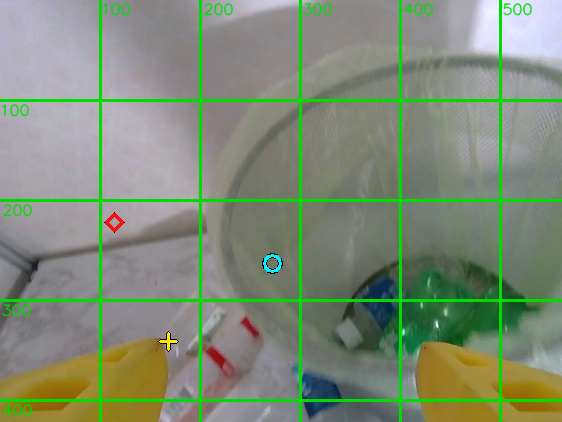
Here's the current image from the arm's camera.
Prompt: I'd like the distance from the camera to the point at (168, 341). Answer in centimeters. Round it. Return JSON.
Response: {"value_cm": 51}

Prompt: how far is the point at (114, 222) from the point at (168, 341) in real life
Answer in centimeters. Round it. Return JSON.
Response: {"value_cm": 32}

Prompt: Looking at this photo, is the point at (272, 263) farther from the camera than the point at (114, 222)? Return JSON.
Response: {"value": false}

